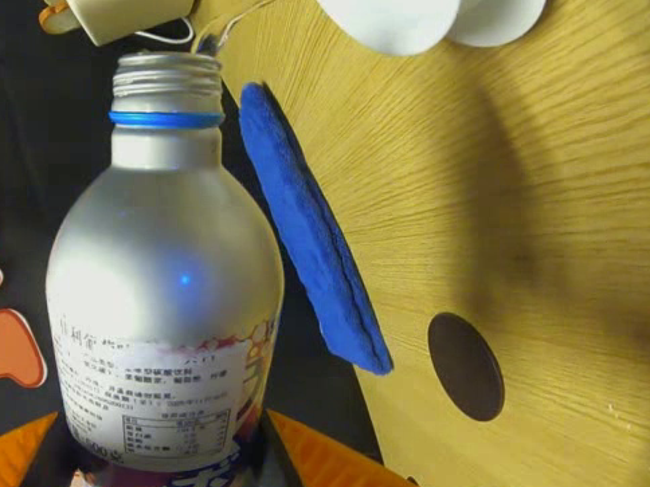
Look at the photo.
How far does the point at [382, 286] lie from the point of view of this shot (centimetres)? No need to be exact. Around 33 centimetres.
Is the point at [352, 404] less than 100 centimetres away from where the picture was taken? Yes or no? Yes.
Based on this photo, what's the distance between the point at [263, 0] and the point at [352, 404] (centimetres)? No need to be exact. Around 50 centimetres.
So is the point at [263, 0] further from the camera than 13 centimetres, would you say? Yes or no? Yes.
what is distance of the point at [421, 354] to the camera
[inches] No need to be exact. Around 12 inches.
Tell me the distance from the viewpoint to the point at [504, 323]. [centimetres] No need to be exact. Around 20 centimetres.
